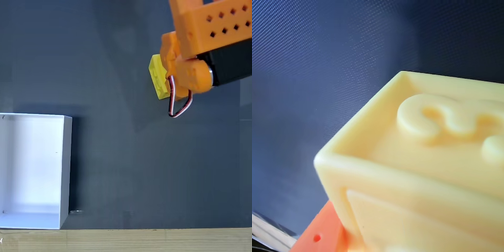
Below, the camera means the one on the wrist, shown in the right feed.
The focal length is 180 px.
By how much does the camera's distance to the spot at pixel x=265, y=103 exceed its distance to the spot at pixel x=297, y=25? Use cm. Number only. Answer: 6.0
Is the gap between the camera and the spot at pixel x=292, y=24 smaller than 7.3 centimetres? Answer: no
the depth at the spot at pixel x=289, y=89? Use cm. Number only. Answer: 19.1
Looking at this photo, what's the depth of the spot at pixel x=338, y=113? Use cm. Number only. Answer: 18.0
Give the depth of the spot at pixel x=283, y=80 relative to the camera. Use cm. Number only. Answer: 18.7
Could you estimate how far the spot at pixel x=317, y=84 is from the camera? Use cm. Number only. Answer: 17.4
